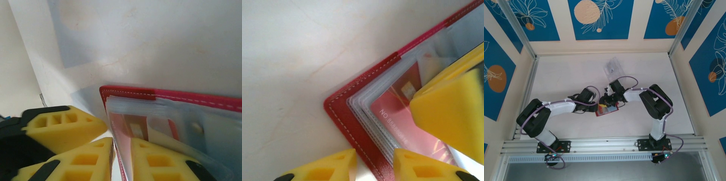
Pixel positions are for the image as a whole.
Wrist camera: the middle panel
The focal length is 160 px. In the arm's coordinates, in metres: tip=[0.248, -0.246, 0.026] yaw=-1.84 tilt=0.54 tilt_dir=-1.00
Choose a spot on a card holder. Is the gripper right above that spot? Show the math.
Card holder: at (338, 117)
Spot straight below the gripper: (369, 151)
Error right in the image ≈ -0.019 m
Error up in the image ≈ 0.023 m
Image right, in the arm's axes = (cos(yaw), sin(yaw)) = (cos(-1.84), sin(-1.84)) = (-0.266, -0.964)
Image up, in the arm's axes = (-sin(yaw), cos(yaw)) = (0.964, -0.266)
Move = error right × image right + error up × image up = -0.019 × (-0.266, -0.964) + 0.023 × (0.964, -0.266) = (0.027, 0.012) m
Goal = tip + move = (0.248, -0.246) + (0.027, 0.012) = (0.275, -0.234) m
Distance to move = √(0.027² + 0.012²) = 0.030 m
Lined up (within 0.02 m)? 0.030 ≥ 0.02, so no
